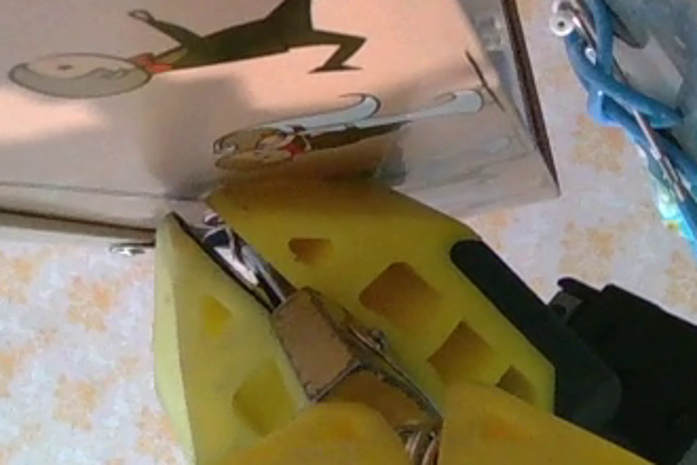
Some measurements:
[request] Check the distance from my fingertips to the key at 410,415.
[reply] roughly 0.010 metres
